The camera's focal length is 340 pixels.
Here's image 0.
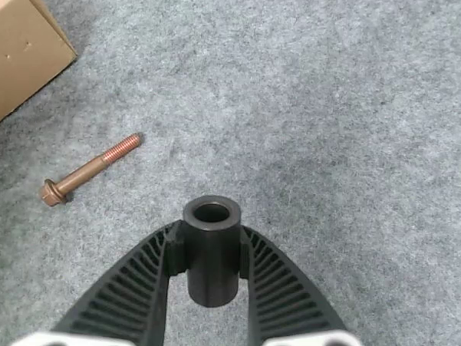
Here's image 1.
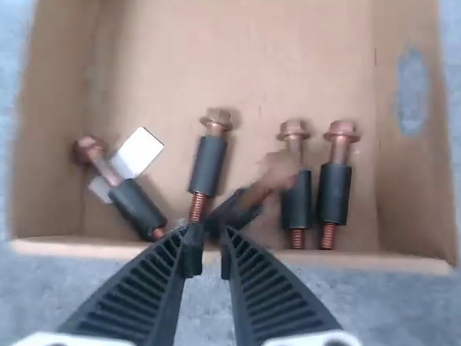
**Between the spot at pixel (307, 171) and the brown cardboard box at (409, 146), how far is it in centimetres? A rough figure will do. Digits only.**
6

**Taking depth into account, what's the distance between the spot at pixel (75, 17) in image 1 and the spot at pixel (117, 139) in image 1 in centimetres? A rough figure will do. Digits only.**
8

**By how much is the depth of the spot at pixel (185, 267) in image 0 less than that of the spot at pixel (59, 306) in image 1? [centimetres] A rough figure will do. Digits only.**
8

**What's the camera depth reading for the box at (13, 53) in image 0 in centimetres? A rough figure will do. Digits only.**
24

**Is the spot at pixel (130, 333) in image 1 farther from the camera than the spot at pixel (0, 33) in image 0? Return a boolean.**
False

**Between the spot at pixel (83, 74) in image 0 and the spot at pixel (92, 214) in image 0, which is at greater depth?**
spot at pixel (83, 74) in image 0

